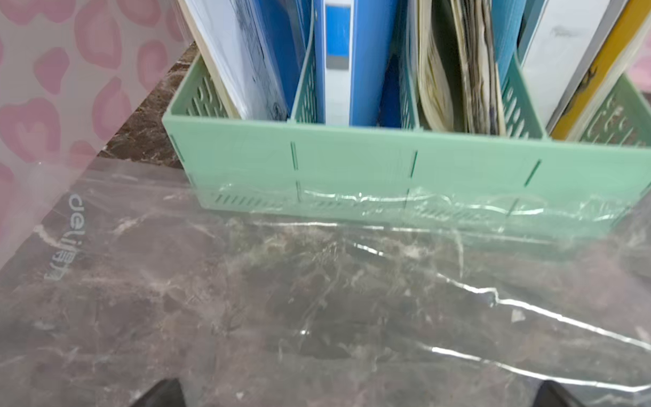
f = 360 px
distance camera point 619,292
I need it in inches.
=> 9.8 inches
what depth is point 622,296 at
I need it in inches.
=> 9.7 inches
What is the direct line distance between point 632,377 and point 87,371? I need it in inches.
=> 13.5 inches
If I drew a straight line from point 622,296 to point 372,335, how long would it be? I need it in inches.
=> 7.5 inches
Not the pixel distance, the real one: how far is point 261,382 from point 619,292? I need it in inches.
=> 10.3 inches
